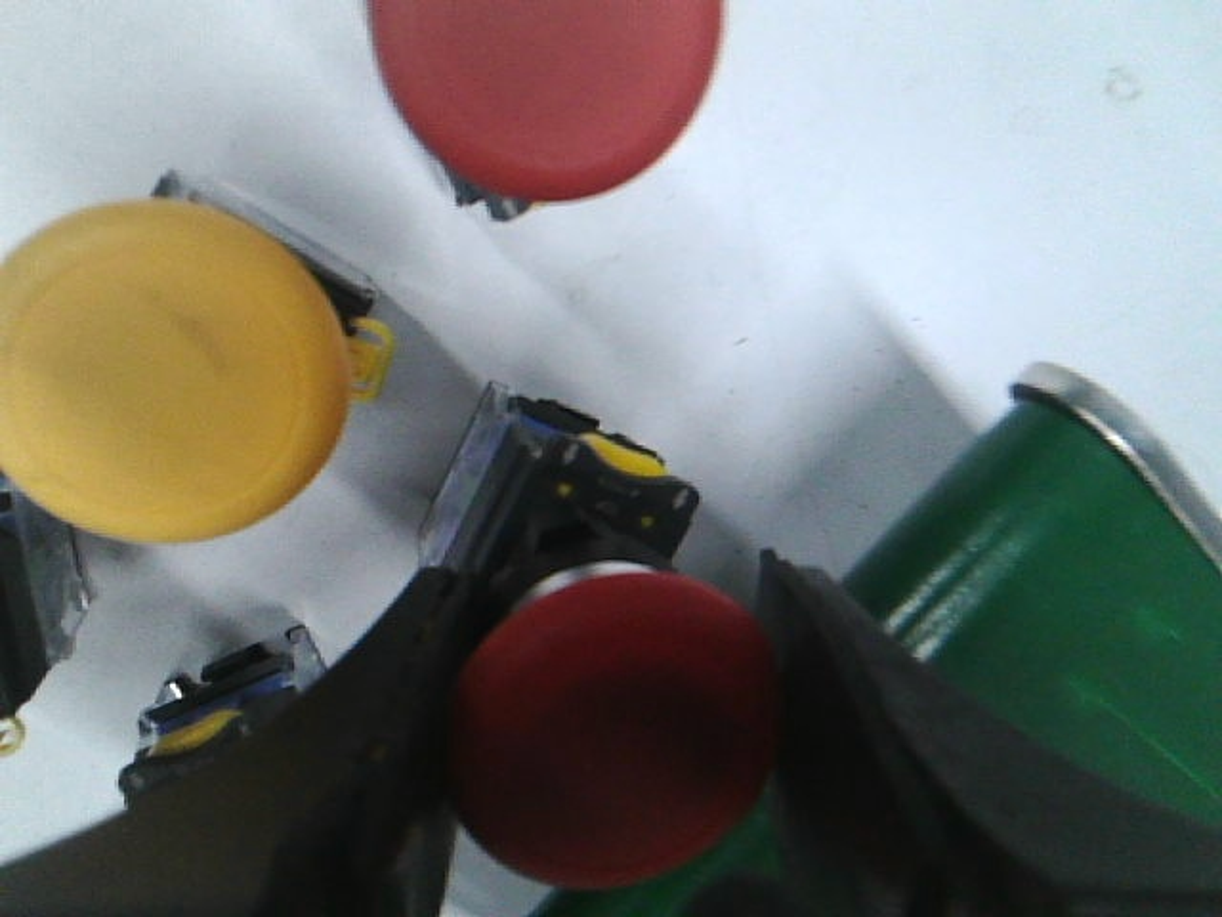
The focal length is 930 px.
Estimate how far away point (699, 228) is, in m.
0.188
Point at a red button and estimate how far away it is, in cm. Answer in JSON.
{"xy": [545, 100], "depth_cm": 10.2}
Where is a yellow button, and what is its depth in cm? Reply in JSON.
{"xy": [176, 362], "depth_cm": 10.0}
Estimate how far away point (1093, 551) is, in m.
0.143
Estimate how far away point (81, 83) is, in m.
0.155
